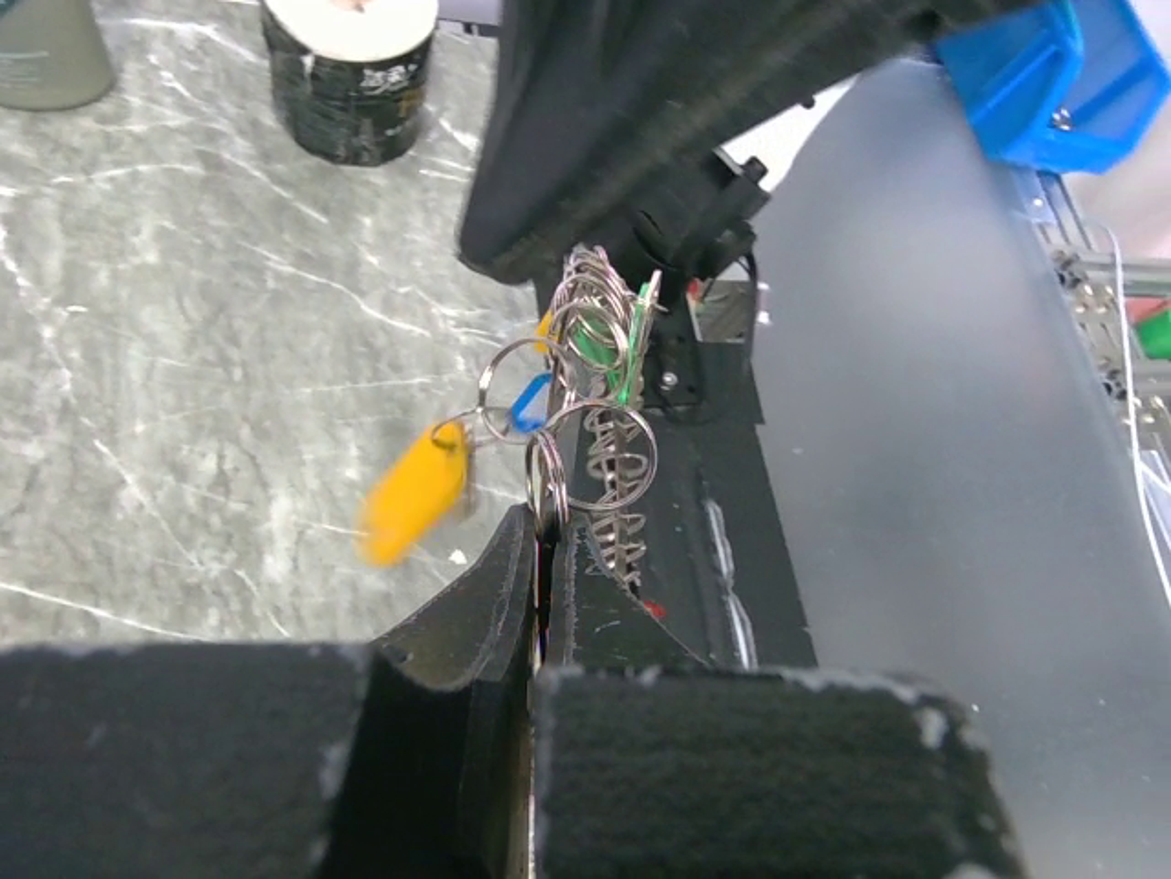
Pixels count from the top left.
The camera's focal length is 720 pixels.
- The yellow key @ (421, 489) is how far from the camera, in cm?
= 40.9
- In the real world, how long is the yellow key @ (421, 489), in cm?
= 8.8
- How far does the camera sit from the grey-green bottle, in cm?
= 41.9
